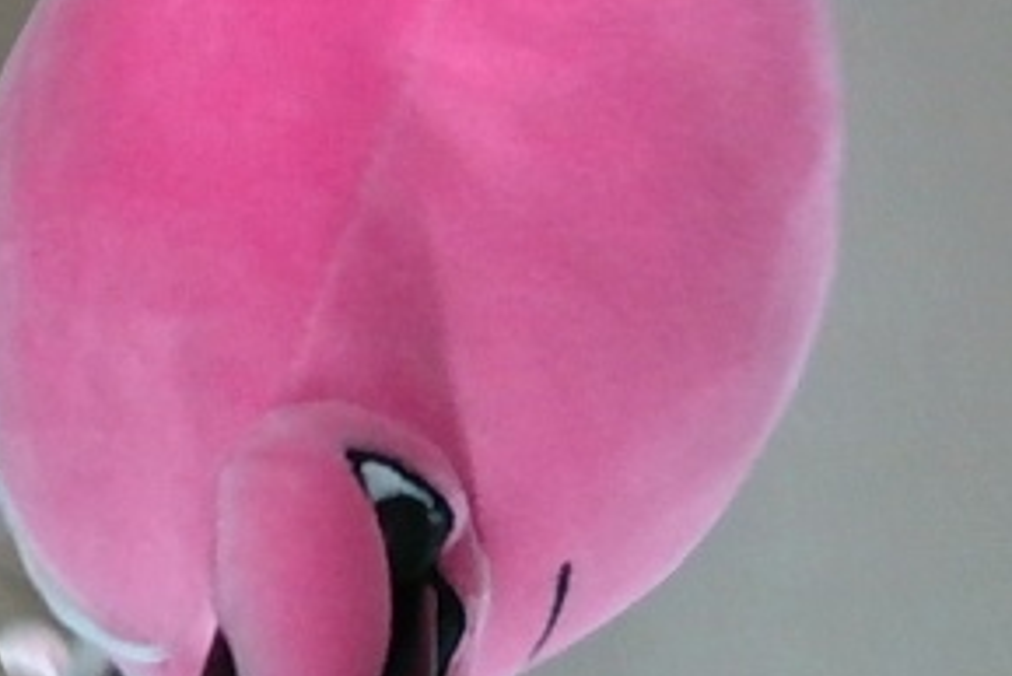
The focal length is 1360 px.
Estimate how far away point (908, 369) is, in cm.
49.4
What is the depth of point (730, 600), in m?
0.572
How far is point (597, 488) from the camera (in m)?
0.177
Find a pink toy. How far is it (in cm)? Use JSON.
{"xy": [407, 159], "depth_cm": 17.9}
